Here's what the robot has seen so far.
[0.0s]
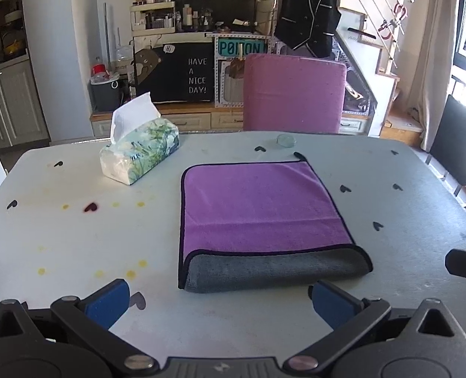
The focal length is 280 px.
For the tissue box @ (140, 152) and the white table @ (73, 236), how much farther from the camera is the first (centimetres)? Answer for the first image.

About 10.5 cm

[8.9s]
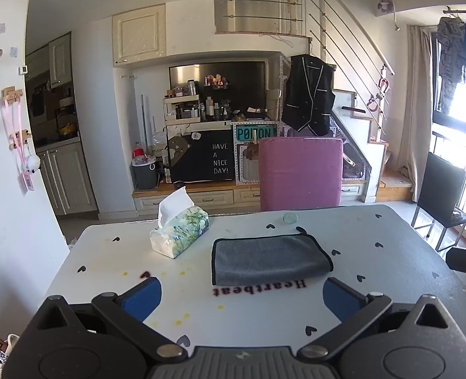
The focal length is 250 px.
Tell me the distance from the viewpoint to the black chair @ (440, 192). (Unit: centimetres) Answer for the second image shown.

About 133.1 cm

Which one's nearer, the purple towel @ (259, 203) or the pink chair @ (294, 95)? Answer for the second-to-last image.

The purple towel

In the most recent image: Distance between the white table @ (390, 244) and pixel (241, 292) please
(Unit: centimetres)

About 49.2 cm

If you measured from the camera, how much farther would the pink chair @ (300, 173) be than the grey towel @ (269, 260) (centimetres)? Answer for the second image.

About 139.2 cm

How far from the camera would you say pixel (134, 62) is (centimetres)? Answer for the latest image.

About 178.6 cm

